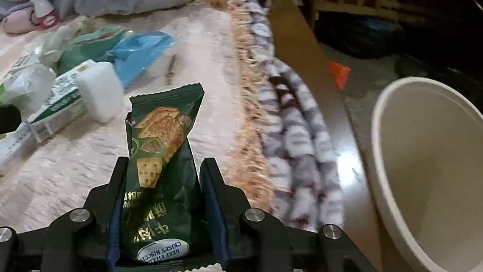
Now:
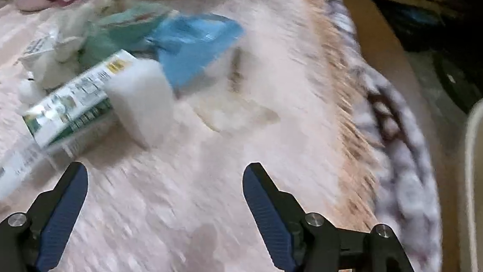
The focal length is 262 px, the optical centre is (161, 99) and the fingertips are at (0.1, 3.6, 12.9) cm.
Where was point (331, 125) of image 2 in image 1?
[236, 101]
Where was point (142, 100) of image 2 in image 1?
[100, 89]
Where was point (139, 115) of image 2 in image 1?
[98, 99]
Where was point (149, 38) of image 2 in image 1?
[109, 51]
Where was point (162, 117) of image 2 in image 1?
[115, 102]
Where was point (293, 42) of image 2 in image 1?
[217, 48]
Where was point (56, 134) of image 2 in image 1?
[40, 114]
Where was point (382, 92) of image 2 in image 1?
[282, 75]
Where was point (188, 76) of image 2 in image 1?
[134, 75]
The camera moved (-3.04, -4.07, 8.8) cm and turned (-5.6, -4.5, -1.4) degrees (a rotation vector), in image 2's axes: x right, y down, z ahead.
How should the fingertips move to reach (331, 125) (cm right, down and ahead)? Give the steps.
Match in image 1: (236, 101)
Lens distortion: too large to triangulate
Depth by eye ≈ 16.4 cm
Right of the camera ≈ 12.7 cm
Down from the camera ≈ 2.0 cm
Offset = (right, down, depth) − fingertips = (12.7, 2.0, 16.4) − (0.1, 3.6, 12.9) = (12.6, -1.6, 3.5) cm
Is that point where the fingertips would close? no
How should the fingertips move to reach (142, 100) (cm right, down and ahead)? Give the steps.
Match in image 1: (100, 89)
Lens distortion: small
With the camera's turn undone = (100, 89) rotated by (5.6, 4.5, 1.4) degrees = (121, 62)
Parallax in y = 62 − 100 = -38 px
Pixels from centre = 62 − 99 = -37 px
Depth = (focal length × move down − pixels from centre × move ahead) ÷ parallax = (262 × (-4.07) − (-37) × 8.8) ÷ (-38) = (-1066.34 − (-325.6)) ÷ (-38) = -740.74 ÷ (-38) = 19.5 cm
Right of the camera = (x − centre x) × depth ÷ focal length = (142 − 161) × 19.5 ÷ 262 = -1.4 cm
Down from the camera = (y − centre y) × depth ÷ focal length = (100 − 99) × 19.5 ÷ 262 = 0.1 cm
Offset = (right, down, depth) − fingertips = (-1.4, 0.1, 19.5) − (0.1, 3.6, 12.9) = (-1.5, -3.5, 6.6) cm
Is that point where the fingertips would close? no
